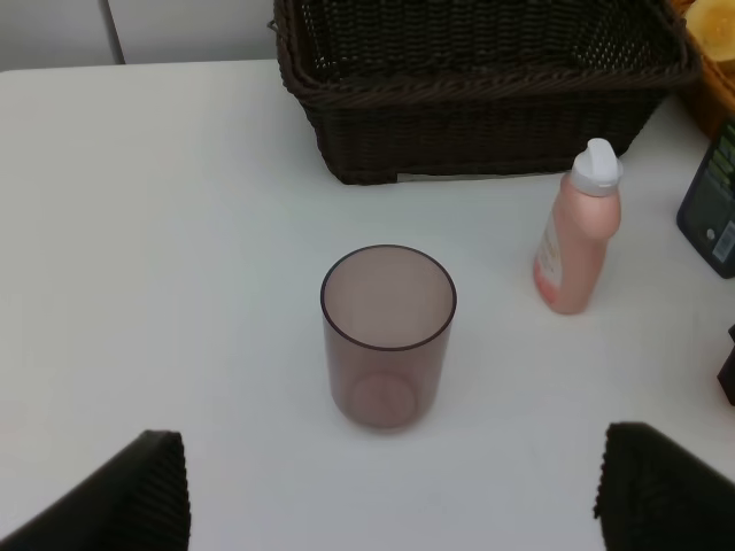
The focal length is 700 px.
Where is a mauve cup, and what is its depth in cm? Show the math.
Location: (388, 297)
Edge pixels: (360, 423), (400, 247)
Size in the image = √((400 − 360)² + (423 − 247)²) = 180 px
True size ≈ 10.4 cm
Depth = focal length × true size / size in the image = 700 × 10.4 / 180 = 40.4 cm
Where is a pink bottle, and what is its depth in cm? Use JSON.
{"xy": [586, 212], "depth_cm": 41.3}
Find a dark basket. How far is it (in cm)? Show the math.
Location: (409, 86)
Edge pixels: (291, 91), (667, 91)
Size in the image = 667 − 291 = 376 px
True size ≈ 26.1 cm
Depth = focal length × true size / size in the image = 700 × 26.1 / 376 = 48.6 cm
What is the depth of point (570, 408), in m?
0.427
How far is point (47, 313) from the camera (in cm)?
46.3
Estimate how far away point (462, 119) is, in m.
0.498
